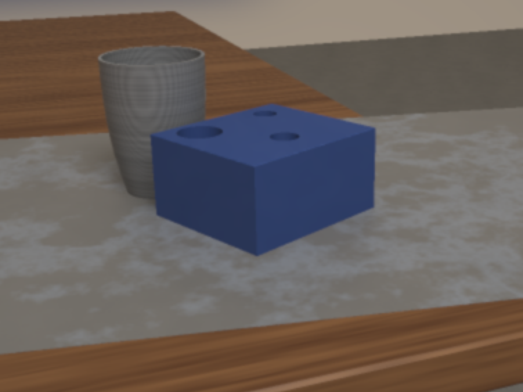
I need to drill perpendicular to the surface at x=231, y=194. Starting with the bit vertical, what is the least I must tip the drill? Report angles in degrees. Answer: 90°
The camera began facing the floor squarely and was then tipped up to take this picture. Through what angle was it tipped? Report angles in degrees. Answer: 70°
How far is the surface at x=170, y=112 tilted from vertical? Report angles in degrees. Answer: 4°
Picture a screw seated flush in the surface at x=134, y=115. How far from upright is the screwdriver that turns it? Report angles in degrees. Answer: 86°
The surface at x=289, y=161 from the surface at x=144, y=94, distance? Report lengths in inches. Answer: 5 in
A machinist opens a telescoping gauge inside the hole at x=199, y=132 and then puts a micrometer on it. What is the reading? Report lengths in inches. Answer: 1 in
